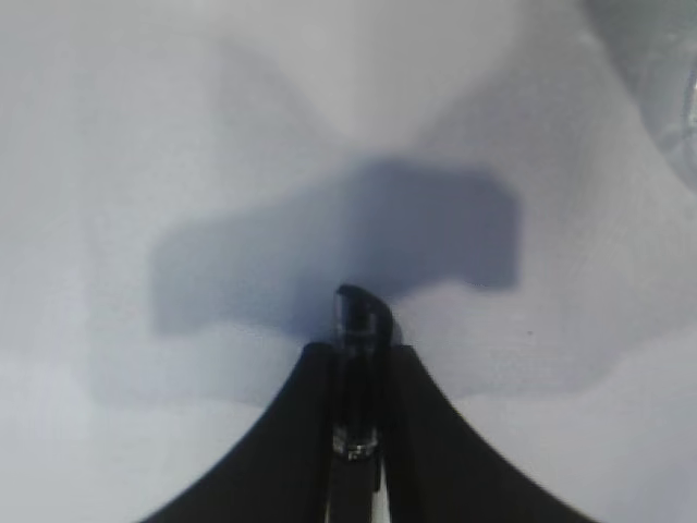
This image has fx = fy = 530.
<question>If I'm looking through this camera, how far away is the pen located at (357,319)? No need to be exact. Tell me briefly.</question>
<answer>Roughly 113mm.</answer>
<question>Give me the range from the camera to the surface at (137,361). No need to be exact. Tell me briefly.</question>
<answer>About 120mm.</answer>
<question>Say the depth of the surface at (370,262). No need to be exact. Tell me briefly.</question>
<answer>117mm from the camera.</answer>
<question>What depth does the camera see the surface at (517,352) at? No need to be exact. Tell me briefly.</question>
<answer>Approximately 126mm.</answer>
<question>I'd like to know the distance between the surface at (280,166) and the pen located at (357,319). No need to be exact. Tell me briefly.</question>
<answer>Close to 36mm.</answer>
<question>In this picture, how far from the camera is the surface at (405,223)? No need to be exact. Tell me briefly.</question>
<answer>About 116mm from the camera.</answer>
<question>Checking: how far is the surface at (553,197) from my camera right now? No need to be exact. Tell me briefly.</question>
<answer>Depth: 117mm.</answer>
